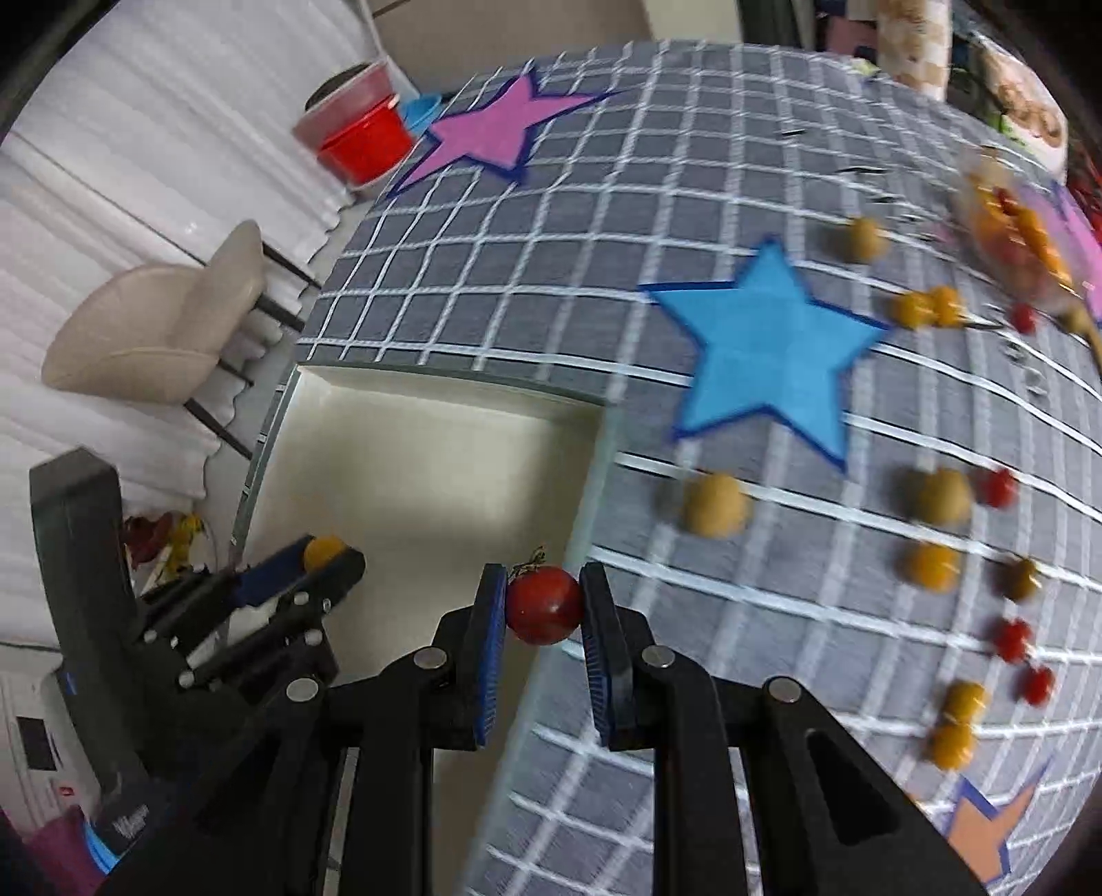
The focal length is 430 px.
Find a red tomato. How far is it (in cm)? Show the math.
Pixel: (543, 605)
Edges: (513, 633), (568, 572)
Size in pixels = sqrt((568 - 513)**2 + (633 - 572)**2) = 82 px
True size ~ 2.2 cm
Depth = focal length * true size / size in pixels = 430 * 2.2 / 82 = 11.5 cm
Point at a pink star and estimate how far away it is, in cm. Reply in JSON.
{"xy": [496, 131], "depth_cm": 29.0}
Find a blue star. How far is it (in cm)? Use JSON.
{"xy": [765, 351], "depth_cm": 17.2}
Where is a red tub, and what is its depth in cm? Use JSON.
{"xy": [359, 140], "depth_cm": 101.5}
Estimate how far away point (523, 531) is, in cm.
18.9
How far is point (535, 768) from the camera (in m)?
0.160
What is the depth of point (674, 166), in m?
0.216
